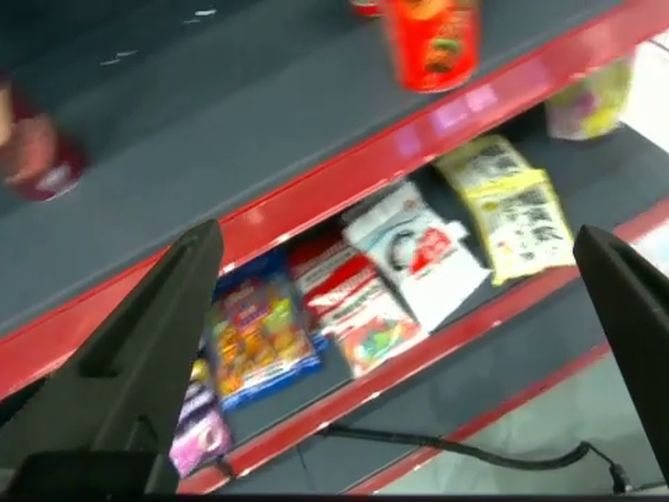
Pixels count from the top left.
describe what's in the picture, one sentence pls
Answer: A gripper's two dark fingers are in front of dark shelves with red edges, holding colorful packets and a few other items.
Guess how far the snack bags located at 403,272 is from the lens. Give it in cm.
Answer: 72.3
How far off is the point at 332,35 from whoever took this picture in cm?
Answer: 45.8
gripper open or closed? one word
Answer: Open
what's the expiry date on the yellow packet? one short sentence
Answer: I can't tell the expiry date from this photo.
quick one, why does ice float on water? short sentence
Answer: Ice floats because it's less dense than liquid water.
